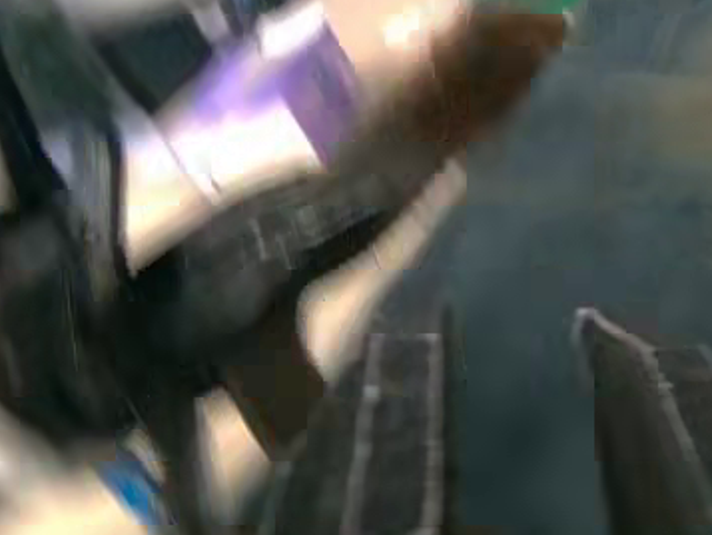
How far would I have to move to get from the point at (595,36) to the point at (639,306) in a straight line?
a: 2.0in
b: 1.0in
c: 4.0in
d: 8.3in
d

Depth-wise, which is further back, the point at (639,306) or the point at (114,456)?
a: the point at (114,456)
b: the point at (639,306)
b

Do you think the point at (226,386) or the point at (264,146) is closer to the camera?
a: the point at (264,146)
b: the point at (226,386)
b

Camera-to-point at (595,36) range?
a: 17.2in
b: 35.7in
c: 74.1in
a

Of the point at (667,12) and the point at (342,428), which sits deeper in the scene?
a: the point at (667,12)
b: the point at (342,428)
a

